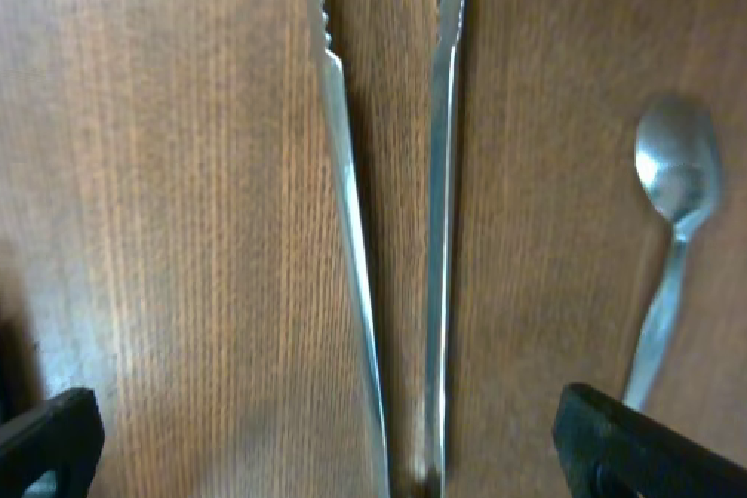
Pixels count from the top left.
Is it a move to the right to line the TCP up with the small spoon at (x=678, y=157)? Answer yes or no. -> yes
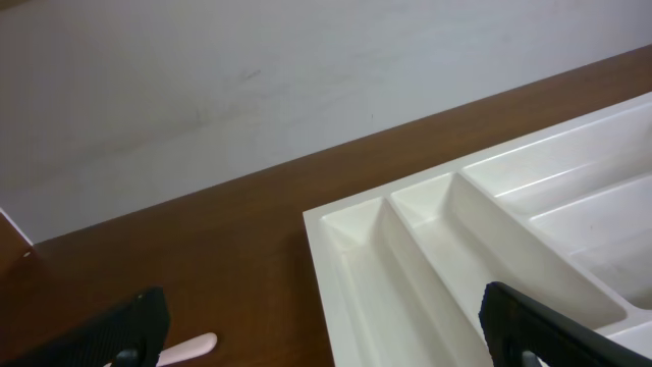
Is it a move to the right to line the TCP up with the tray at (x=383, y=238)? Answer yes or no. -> yes
